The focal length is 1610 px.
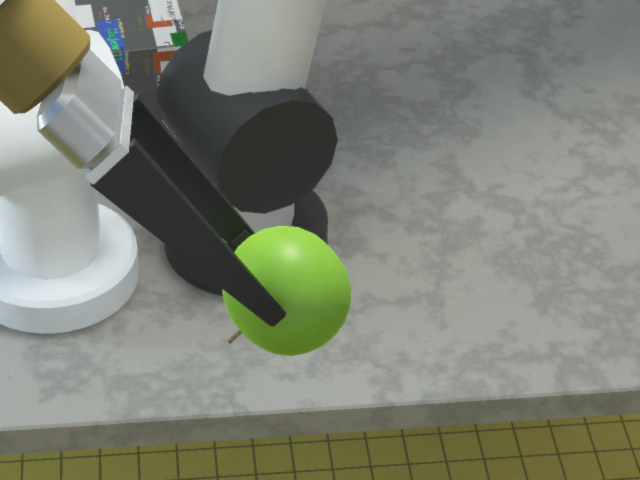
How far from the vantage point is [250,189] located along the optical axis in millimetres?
1229

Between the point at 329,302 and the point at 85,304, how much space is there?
1.605ft

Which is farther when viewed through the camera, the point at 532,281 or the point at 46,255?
the point at 532,281

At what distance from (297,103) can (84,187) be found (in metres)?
0.175

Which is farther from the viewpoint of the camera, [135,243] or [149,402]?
[135,243]

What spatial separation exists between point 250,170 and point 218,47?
3.76 inches

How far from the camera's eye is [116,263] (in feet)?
4.176

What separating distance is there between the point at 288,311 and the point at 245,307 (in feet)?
0.074

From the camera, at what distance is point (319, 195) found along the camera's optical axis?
1401mm

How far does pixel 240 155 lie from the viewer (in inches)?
47.36

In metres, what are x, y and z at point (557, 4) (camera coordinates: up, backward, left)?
(0.242, -1.650, -0.244)

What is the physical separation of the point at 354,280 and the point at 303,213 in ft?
0.229

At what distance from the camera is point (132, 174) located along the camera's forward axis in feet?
2.441

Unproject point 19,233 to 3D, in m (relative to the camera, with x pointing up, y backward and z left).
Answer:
(0.005, -1.229, 0.230)

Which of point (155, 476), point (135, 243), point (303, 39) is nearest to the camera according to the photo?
point (303, 39)

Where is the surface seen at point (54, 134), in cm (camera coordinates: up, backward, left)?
(4.7, -72.3, 12.0)

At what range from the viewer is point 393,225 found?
137.3 centimetres

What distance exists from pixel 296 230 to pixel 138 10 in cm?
71.0

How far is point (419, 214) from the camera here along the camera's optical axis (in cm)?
138.5

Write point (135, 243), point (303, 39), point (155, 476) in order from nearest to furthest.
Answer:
1. point (303, 39)
2. point (135, 243)
3. point (155, 476)

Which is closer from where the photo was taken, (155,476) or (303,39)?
(303,39)

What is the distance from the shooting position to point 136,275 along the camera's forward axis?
1.297 meters

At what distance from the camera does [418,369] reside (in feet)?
4.073
